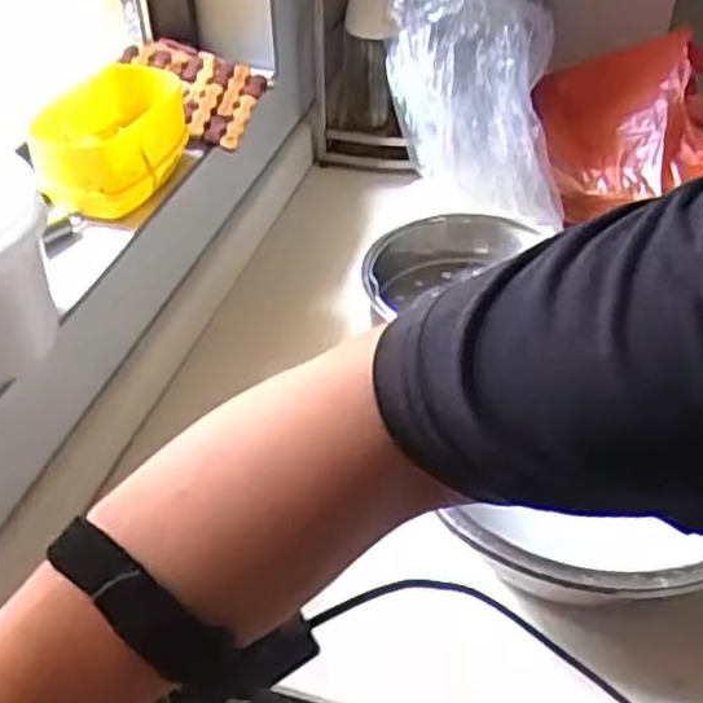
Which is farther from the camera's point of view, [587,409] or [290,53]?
[290,53]

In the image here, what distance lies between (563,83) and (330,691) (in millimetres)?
727

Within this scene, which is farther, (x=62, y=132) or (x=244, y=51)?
(x=244, y=51)

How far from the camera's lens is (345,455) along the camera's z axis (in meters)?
0.302

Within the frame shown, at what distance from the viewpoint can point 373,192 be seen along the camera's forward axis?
1.021 meters

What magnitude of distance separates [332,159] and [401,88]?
172mm

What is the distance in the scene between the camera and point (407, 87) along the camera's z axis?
880 mm

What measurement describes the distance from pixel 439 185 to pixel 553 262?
616mm

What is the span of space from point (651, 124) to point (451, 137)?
22.6cm

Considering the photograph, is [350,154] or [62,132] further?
[350,154]

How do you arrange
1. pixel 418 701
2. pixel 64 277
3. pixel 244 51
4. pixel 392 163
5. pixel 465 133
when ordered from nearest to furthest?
pixel 418 701 < pixel 64 277 < pixel 465 133 < pixel 392 163 < pixel 244 51

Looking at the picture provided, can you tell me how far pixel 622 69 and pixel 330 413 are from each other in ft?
2.767

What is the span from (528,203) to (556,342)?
648 millimetres

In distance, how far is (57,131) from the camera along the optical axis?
697 millimetres

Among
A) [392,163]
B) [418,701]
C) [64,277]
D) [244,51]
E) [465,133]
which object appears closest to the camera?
[418,701]

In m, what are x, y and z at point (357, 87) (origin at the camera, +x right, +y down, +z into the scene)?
(0.008, -0.326, 1.032)

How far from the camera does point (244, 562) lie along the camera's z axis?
1.010 feet

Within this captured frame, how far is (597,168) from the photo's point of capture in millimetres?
910

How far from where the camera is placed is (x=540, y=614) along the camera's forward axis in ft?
1.964

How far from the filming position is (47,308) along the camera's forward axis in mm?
591

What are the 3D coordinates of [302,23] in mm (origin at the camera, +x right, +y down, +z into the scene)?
(-55, -364, 931)

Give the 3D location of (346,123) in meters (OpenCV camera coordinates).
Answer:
(-0.007, -0.298, 1.095)

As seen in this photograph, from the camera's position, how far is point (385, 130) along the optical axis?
3.368 ft
